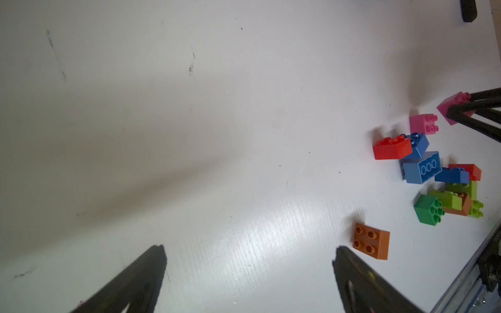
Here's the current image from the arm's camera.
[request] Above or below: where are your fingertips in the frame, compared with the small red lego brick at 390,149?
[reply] Below
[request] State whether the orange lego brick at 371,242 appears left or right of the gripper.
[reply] Right
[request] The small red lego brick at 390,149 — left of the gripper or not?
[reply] No
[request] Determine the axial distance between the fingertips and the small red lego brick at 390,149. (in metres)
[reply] Around 0.152 m
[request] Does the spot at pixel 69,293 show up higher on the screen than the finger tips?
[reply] No
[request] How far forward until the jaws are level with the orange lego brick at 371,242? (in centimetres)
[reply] Around 8.8 cm
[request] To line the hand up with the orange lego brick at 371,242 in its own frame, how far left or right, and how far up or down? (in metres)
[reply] Right by 0.154 m and down by 0.104 m
